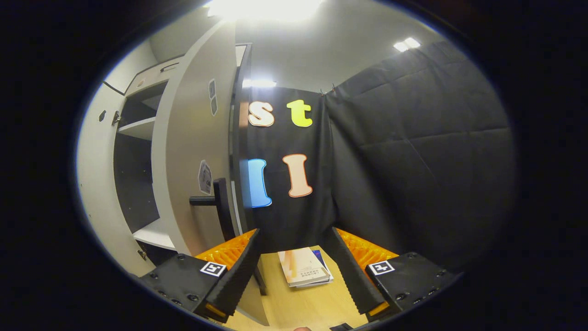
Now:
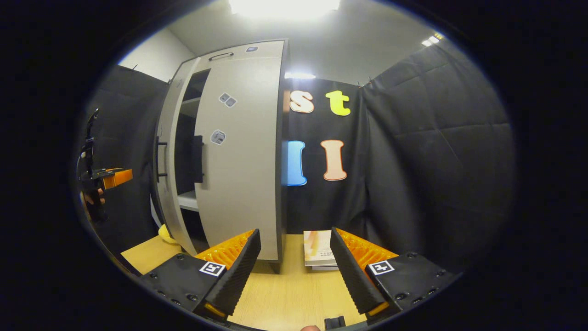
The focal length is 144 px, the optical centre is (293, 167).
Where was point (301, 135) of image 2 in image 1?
[261, 151]
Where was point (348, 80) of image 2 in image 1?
[310, 87]
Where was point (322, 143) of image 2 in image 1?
[284, 159]
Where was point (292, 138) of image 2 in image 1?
[252, 156]
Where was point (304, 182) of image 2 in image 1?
[269, 202]
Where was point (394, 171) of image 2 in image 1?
[362, 182]
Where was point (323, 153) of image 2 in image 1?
[286, 169]
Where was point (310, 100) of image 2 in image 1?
[270, 112]
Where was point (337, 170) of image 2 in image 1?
[302, 186]
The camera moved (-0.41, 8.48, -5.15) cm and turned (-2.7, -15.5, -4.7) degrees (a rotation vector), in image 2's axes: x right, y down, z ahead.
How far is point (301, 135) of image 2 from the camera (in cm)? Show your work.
Match in image 1: (261, 151)
Lens distortion: small
Corrected for the turn = (261, 151) rotated by (2.7, 15.5, 4.7) degrees = (302, 144)
Disparity in y = 144 - 135 = 9 px, too small to triangulate
Depth by eye ≈ 91.6 cm
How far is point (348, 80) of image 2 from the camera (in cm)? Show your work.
Match in image 1: (310, 87)
Lens distortion: too large to triangulate
Depth by eye ≈ 105.1 cm
